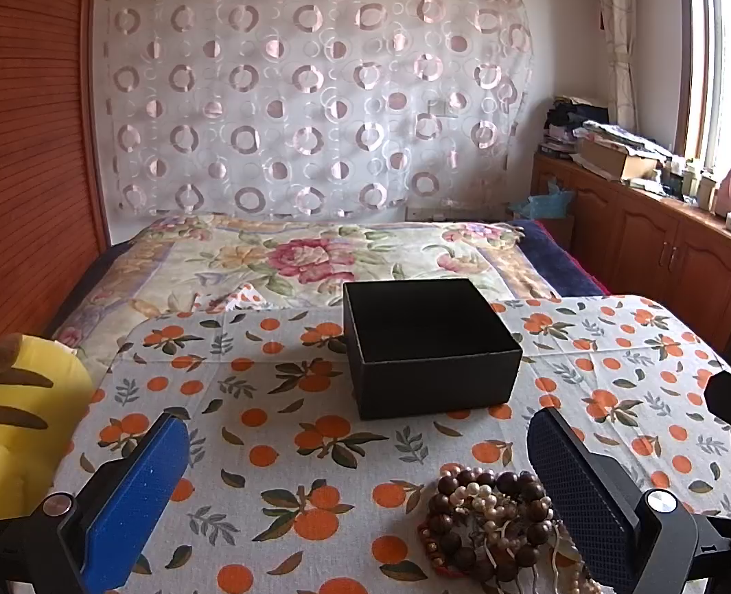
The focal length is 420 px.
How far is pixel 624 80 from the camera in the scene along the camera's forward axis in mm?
1700

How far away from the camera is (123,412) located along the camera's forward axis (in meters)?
0.31

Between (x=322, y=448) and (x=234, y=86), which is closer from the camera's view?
(x=322, y=448)

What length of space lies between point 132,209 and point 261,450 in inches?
86.64

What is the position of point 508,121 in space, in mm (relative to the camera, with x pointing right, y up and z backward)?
(794, 963, -2096)

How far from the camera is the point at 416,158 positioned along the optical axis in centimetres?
216.2

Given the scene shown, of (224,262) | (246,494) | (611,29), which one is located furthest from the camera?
(611,29)

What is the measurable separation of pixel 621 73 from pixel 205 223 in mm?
2133

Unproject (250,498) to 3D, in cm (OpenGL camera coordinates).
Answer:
(-7.6, -13.4, -25.1)

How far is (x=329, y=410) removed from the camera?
0.33m

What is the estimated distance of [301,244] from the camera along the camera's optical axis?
1348 mm

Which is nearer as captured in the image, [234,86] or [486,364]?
[486,364]

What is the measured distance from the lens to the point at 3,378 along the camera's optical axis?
0.39 metres

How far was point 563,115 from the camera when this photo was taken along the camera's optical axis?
198.5cm

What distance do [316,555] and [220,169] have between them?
2.13 metres

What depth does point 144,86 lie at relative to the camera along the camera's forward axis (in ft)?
5.77

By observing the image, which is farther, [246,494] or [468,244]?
[468,244]

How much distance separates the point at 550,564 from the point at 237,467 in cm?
22.0

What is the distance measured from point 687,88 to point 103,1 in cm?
295.6

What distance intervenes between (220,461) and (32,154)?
3.205 ft

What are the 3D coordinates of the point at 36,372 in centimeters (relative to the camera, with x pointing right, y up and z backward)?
(-43.1, -10.0, -42.3)

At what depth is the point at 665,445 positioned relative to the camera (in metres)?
0.28

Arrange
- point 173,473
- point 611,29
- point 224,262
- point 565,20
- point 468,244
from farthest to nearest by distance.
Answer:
point 565,20 → point 611,29 → point 468,244 → point 224,262 → point 173,473
